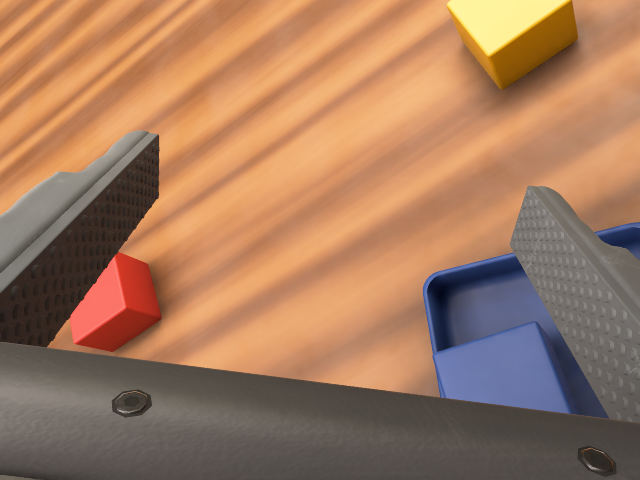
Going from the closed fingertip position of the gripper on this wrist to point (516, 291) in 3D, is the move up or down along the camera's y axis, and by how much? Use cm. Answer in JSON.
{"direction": "down", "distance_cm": 4.4}

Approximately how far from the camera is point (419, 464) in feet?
0.23

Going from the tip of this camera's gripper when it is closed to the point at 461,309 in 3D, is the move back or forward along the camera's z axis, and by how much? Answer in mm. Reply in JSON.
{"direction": "forward", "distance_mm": 101}

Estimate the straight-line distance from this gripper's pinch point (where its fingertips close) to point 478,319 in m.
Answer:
0.14

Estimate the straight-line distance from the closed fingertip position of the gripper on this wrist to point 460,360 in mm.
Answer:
107

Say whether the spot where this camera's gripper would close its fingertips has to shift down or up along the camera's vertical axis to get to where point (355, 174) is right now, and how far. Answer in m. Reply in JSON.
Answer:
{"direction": "up", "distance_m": 0.025}

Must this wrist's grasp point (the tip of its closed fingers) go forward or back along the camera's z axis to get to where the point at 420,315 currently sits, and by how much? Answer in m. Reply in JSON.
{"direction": "forward", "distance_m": 0.114}

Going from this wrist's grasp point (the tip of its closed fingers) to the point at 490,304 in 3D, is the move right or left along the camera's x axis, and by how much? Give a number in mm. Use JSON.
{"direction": "right", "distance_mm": 81}

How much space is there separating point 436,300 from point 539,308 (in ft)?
0.17

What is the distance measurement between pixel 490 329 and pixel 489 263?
0.04 metres

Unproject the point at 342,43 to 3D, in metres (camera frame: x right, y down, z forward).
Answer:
(0.016, -0.140, 0.415)

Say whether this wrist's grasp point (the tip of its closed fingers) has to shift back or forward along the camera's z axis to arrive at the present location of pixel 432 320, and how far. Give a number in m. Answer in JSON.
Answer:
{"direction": "forward", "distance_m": 0.083}

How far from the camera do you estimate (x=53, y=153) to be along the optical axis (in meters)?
0.54

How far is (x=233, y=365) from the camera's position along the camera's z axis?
1.215 ft

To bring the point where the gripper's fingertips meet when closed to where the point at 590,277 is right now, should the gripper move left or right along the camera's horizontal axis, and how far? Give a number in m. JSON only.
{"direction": "right", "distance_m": 0.063}

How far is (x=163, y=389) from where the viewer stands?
0.244 feet

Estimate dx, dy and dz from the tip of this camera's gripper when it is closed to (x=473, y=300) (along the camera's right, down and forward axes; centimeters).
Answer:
(7.4, 5.0, 10.0)

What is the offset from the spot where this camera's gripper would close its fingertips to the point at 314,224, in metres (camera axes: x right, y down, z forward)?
(-0.011, 0.008, 0.168)

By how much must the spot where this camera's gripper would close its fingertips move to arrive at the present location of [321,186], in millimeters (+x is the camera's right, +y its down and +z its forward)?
(-6, -18, 175)

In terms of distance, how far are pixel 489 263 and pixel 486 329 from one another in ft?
0.12
